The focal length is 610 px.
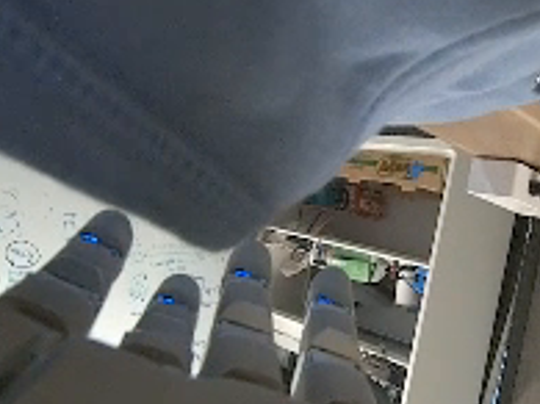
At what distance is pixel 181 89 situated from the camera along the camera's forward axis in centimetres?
9.2

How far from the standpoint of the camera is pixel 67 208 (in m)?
1.939

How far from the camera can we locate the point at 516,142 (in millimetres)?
621

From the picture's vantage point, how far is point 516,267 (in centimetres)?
190.0

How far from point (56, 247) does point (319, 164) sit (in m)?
1.917

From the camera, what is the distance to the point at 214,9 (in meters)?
0.093

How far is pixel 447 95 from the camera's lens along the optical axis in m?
0.208

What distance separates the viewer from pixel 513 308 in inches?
73.95

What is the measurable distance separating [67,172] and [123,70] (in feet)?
0.047

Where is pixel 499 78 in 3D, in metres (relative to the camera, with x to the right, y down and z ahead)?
(0.078, -0.038, 0.198)

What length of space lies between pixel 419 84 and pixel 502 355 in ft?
6.396

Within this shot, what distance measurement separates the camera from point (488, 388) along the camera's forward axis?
190.0 centimetres

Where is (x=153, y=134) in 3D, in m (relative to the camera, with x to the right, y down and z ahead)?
(-0.016, -0.009, 0.091)

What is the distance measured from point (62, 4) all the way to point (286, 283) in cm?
230.8

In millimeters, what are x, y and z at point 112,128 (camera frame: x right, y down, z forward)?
(-20, -9, 86)

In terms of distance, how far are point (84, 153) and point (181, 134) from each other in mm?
14

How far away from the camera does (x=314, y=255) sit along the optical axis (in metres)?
2.295
